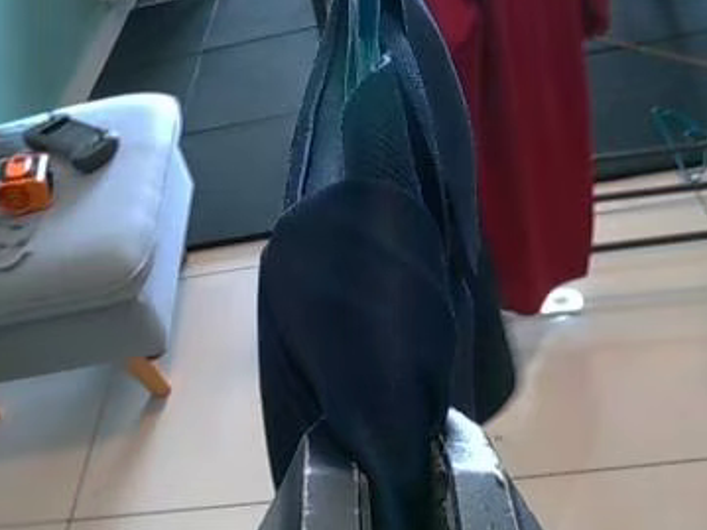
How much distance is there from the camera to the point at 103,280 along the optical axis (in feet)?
3.55

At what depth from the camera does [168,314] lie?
3.938 feet

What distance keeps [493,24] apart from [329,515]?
90.7 cm

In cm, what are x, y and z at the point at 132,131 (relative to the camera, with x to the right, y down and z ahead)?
(-36.1, -21.7, 131.3)

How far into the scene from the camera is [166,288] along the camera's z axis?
3.955 ft

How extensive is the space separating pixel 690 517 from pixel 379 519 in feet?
3.58

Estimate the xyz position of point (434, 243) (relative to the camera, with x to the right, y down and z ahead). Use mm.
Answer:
(10, -3, 102)

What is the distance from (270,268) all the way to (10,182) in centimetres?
116.4

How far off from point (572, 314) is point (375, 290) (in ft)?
4.23

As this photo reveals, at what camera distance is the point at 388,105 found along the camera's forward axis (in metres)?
0.12

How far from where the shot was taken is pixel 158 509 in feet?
3.74

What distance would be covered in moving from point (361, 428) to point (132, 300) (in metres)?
1.08

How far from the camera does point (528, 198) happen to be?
1057 mm

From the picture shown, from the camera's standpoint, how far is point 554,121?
1050mm

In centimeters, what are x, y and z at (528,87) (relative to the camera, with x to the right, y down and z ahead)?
(21.5, -21.7, 101.0)

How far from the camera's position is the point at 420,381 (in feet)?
0.30

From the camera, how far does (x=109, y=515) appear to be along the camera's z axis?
1.15 metres
